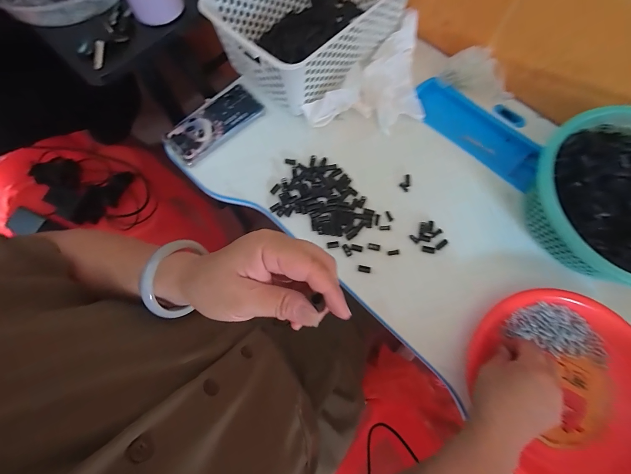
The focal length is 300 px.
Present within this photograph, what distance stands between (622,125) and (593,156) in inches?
2.86

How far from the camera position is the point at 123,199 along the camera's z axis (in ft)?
2.177

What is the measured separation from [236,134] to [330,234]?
0.786 feet

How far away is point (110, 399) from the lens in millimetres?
197

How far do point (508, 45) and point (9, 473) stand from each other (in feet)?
2.314

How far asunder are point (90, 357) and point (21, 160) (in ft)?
2.931

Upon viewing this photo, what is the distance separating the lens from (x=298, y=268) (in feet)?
0.657

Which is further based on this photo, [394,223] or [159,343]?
[394,223]

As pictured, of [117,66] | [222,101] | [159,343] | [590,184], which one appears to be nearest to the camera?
[159,343]

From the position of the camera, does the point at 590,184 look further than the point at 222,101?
No

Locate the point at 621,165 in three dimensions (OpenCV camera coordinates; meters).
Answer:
(0.416, -0.097, 0.404)

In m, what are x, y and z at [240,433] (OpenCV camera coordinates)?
(-0.063, 0.164, 0.248)

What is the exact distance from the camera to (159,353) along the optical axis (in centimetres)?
24.4

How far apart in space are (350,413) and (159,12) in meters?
0.695

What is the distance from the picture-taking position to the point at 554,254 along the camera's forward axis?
41.0 cm

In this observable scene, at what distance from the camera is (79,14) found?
0.461 metres

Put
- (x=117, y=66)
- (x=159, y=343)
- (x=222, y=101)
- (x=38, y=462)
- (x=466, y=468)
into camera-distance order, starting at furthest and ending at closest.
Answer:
(x=222, y=101), (x=117, y=66), (x=466, y=468), (x=159, y=343), (x=38, y=462)

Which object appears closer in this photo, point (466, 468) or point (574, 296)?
point (466, 468)

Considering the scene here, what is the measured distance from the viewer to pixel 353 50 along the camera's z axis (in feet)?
1.588

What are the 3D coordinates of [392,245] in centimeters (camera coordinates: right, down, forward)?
(11.2, 1.3, 43.4)

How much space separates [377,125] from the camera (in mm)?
494

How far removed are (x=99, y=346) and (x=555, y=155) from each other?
55.5 cm

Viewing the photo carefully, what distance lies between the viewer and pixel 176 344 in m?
0.260
